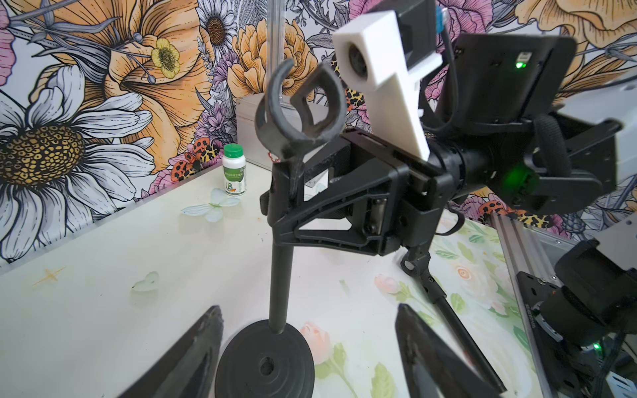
teleop check: sideways distance from claw to the green cap at (233, 150), in centimetres? -> 16.8 left
Checking: how far is the green cap at (233, 150) from my camera right now, in centimetres? Digits only. -> 47.9
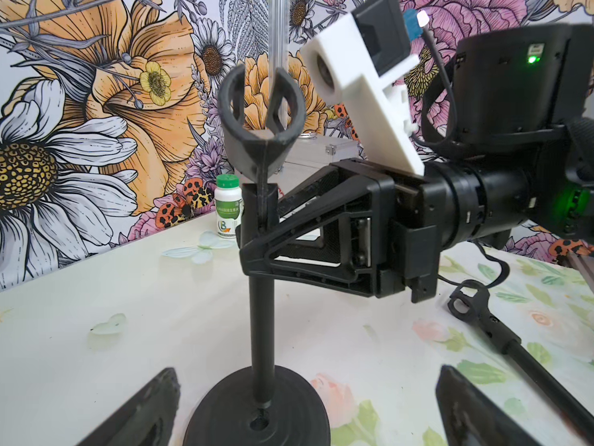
teleop check: sideways distance from claw to the pill bottle, in centimetres? -> 14.9 left
Checking: how far is the pill bottle from my camera right now, in centimetres? Digits only. -> 48.0
